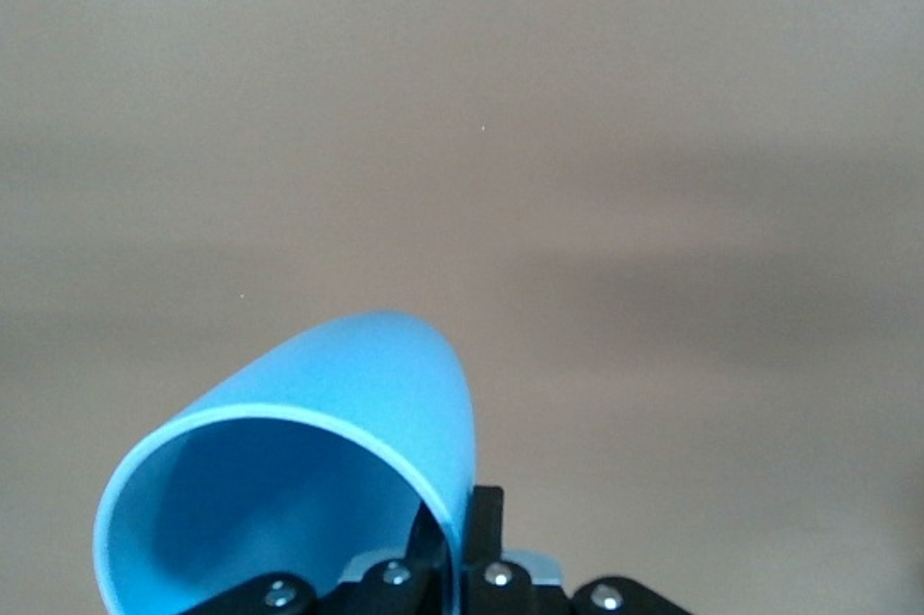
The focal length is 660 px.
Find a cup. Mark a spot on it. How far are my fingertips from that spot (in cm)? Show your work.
Where the fingertips would meet: pixel (467, 527), depth ≈ 16.4 cm
Cup: pixel (299, 467), depth ≈ 21.0 cm
Forward = object depth - fingertip depth = 21.0 - 16.4 = 4.6 cm
Right of the fingertips ≈ -5.7 cm
Down from the fingertips ≈ -0.2 cm
Total distance = √(forward² + right² + down²) = √(4.6² + (-5.7)² + (-0.2)²) = 7.3 cm
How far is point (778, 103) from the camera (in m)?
0.405
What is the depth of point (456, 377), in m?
0.327
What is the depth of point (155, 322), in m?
0.460
